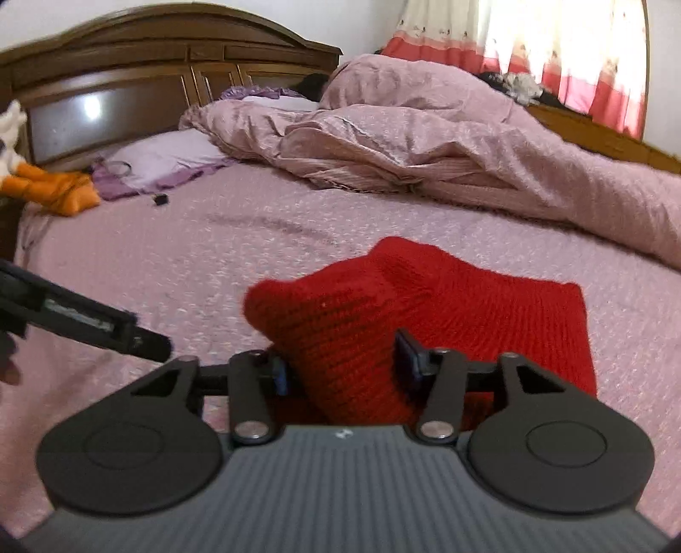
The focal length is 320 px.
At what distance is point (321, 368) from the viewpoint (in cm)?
9.9

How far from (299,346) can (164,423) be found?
0.175ft

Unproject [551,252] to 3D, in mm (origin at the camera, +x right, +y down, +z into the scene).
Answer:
(333, -19, 435)

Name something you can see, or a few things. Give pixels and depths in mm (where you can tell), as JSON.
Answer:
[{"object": "red knitted garment", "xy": [426, 315]}, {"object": "crumpled pink quilt", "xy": [447, 145], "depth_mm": 523}]

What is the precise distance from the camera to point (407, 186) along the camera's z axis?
631mm

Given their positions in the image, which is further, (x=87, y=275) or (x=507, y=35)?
(x=507, y=35)

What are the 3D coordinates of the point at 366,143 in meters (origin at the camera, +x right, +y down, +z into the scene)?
(0.042, -0.249, 0.623)

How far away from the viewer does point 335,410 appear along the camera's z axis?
9.7 cm

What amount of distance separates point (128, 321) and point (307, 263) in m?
0.260

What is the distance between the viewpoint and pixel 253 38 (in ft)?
4.073

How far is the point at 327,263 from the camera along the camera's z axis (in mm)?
380

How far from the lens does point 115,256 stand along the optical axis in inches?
13.97

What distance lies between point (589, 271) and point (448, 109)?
0.730 meters

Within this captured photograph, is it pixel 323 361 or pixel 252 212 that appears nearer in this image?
pixel 323 361

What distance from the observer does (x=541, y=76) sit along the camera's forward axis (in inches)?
73.21

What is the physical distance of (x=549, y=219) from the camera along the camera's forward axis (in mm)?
524

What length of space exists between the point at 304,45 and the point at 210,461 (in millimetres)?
1995

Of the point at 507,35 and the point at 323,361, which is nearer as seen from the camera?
the point at 323,361
